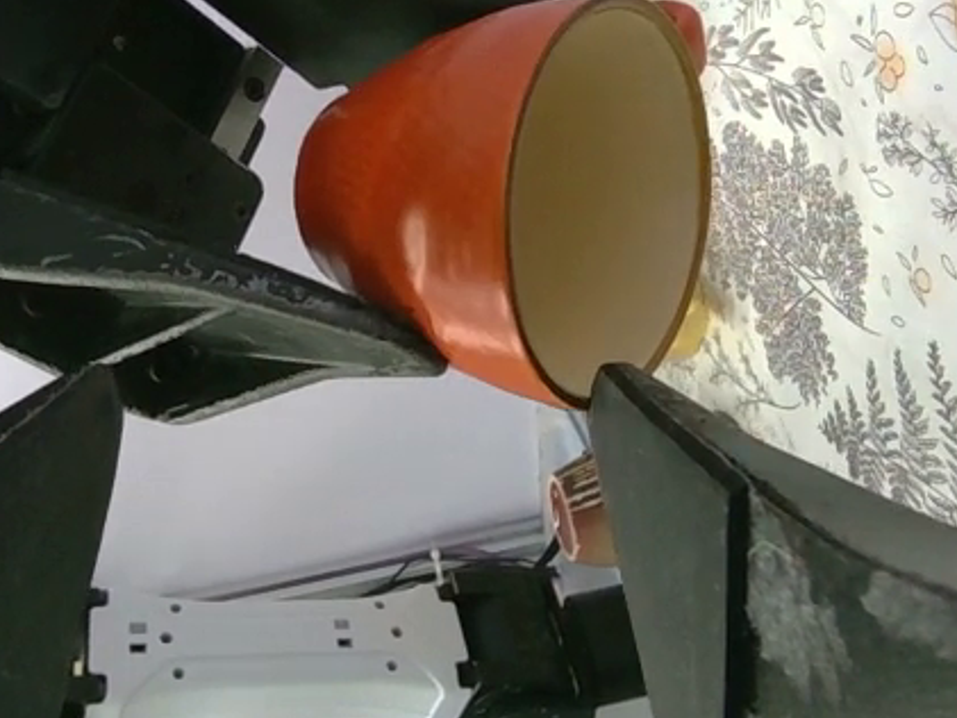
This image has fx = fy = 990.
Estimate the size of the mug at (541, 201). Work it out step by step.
Actual size ≈ 6.9 cm
Opposite edges: (296, 201), (710, 201)
Size in the image = 710 - 296 = 414 px
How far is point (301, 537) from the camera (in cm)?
90.3
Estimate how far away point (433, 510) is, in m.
0.92
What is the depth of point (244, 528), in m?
0.89
